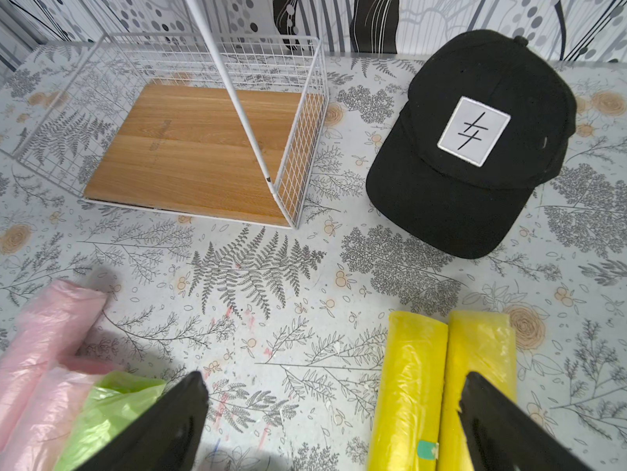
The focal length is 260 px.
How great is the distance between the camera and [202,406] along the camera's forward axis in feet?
0.316

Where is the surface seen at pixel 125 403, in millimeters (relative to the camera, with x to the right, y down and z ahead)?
(-156, 131, 234)

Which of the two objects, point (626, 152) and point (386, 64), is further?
point (386, 64)

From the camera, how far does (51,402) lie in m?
0.240

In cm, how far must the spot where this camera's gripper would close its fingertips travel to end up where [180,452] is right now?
5.1

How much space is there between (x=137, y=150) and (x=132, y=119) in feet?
0.199

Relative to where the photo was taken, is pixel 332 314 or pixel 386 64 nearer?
pixel 332 314

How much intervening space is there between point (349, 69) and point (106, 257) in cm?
40.2

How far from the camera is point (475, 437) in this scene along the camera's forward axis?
8.2 cm

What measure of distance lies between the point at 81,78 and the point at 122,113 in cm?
13.5

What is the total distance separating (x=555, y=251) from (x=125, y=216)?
503mm

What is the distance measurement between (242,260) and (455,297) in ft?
0.762

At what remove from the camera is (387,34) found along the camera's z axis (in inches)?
15.58

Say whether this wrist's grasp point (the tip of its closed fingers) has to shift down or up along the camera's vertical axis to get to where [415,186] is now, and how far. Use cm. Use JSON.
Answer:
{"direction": "up", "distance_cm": 10.0}

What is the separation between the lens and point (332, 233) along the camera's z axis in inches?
11.90

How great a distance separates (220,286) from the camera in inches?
11.91

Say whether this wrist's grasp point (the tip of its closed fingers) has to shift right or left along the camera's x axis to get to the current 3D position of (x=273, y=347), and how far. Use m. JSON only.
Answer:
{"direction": "left", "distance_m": 0.047}

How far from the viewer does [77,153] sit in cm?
41.6

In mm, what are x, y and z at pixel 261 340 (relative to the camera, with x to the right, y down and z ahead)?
(-51, 100, 274)

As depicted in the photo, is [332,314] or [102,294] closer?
[332,314]

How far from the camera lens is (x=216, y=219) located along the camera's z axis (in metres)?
0.333

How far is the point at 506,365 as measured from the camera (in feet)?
0.613

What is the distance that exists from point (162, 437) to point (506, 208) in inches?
12.54

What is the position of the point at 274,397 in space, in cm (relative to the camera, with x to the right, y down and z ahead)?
(-3.6, 14.3, 25.4)

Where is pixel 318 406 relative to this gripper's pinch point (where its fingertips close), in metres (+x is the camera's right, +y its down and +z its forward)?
(-0.002, 0.097, 0.149)

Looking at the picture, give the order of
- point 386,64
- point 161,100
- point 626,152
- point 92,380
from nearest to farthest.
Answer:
point 92,380, point 626,152, point 386,64, point 161,100

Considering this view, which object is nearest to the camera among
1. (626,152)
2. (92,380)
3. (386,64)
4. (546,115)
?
(546,115)
